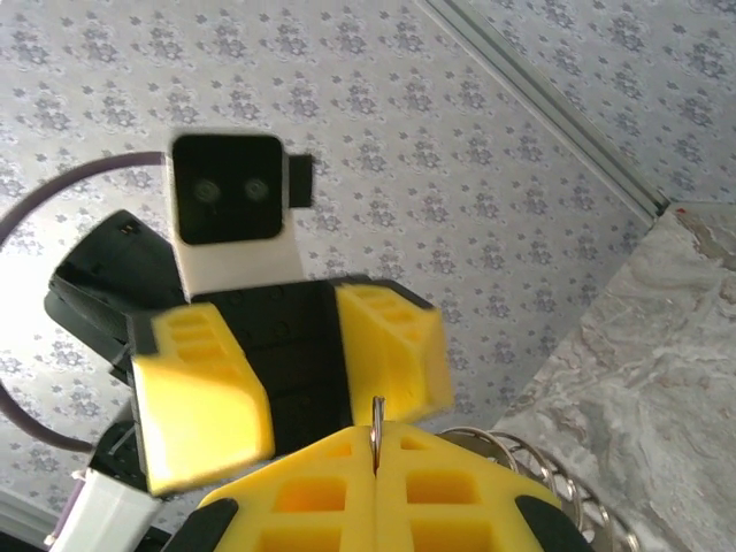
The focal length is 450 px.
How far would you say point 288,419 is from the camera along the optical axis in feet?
0.577

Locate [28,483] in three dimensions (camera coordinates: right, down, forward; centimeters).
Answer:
(-54.8, 33.2, 71.4)

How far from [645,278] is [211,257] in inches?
26.68

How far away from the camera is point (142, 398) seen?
10.9cm

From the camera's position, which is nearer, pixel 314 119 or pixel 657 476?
pixel 657 476

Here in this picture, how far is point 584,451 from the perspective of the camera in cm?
57.1

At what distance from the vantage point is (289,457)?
3.02 inches

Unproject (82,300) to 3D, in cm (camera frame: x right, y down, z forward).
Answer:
(-14.0, 1.2, 21.7)

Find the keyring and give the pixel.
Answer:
(376, 415)

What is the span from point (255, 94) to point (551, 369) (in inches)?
24.32

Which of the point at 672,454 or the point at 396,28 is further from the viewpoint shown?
the point at 396,28

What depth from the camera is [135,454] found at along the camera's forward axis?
260 mm

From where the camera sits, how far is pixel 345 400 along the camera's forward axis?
175 millimetres

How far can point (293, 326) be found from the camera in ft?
0.593

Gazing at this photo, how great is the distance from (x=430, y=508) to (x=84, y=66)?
0.758 meters

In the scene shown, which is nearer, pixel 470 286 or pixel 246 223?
pixel 246 223

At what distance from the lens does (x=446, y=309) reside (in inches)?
29.95

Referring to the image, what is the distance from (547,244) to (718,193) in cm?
24.2
